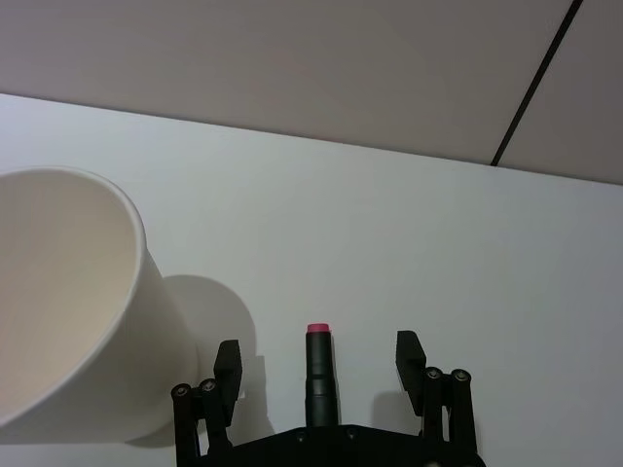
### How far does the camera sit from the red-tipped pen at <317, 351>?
About 20.6 centimetres

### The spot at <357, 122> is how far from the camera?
About 27.7 centimetres

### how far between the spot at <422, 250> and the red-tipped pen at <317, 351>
About 10.0 centimetres

